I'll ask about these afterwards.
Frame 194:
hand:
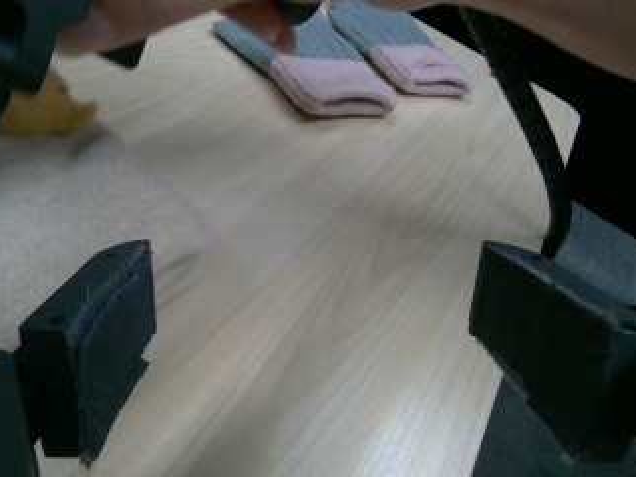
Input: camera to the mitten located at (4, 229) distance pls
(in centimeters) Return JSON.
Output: {"result_cm": 13.1}
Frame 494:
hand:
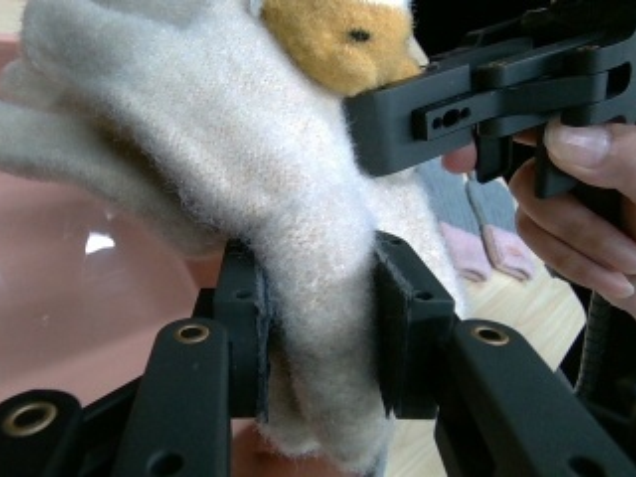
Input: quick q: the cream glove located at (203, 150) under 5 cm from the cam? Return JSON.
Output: {"result": false}
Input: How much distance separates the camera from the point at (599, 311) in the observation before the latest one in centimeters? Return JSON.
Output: {"result_cm": 7.2}
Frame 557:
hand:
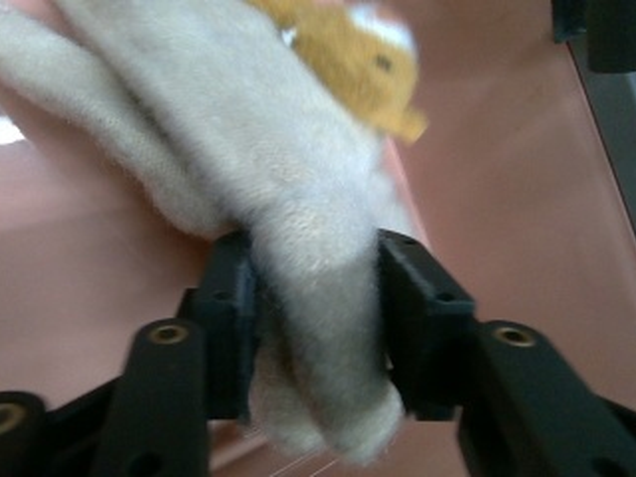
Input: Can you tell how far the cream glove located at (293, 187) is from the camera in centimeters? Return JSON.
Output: {"result_cm": 8.9}
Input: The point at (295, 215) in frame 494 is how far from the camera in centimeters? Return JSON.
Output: {"result_cm": 9.3}
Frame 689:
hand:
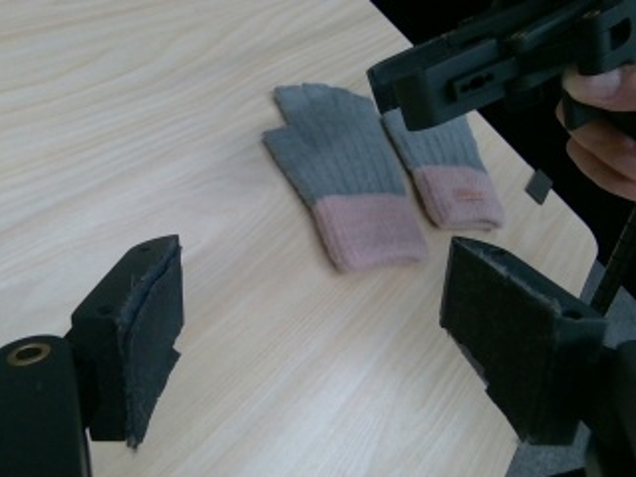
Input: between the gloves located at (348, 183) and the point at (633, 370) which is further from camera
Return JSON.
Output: {"result": "gloves located at (348, 183)"}
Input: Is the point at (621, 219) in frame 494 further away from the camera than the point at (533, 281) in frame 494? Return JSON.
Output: {"result": false}
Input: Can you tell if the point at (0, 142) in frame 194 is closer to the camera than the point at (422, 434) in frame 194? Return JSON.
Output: {"result": true}
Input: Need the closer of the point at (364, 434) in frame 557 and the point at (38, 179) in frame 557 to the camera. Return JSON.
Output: {"result": "point at (364, 434) in frame 557"}
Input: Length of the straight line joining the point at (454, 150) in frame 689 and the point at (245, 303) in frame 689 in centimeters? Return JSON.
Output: {"result_cm": 23.9}
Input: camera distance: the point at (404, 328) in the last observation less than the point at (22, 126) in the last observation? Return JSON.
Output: {"result": false}
